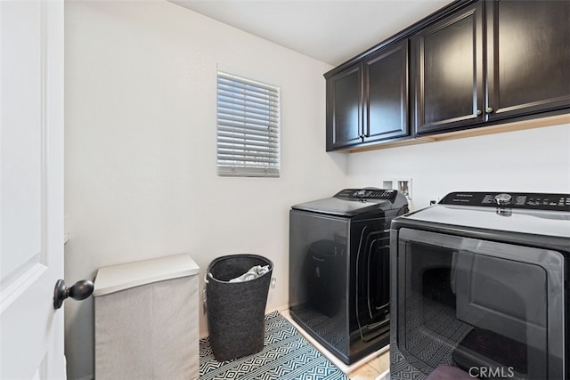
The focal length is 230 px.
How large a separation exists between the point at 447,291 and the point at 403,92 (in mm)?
1360

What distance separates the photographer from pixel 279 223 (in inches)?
84.7

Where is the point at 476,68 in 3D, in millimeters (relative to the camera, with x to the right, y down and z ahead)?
(1132, -714, 1375)

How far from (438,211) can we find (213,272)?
156cm

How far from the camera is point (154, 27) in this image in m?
1.60

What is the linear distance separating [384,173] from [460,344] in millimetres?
1505

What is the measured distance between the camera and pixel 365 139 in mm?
2033

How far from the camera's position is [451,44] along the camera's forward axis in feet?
4.85

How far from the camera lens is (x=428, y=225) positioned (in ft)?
3.55

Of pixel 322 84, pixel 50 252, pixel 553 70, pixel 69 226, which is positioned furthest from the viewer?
pixel 322 84

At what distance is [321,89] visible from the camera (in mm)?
2404

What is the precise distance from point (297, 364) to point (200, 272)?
0.92m

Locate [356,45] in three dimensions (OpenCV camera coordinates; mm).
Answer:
(641, -1289, 2084)

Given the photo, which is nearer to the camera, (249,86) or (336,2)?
(336,2)

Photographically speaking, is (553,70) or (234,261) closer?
(553,70)

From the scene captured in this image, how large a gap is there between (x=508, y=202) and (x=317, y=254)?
1.24 metres

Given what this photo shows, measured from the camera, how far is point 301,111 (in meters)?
2.27

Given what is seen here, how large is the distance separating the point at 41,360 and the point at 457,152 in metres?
2.33

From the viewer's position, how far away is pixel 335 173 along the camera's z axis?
2.52m

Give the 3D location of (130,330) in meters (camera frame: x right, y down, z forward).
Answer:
(-0.82, 0.74, 1.23)

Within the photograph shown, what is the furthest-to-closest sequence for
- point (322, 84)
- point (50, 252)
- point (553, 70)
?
point (322, 84)
point (553, 70)
point (50, 252)

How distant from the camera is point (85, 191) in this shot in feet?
4.62

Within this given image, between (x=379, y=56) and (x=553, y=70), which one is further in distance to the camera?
(x=379, y=56)
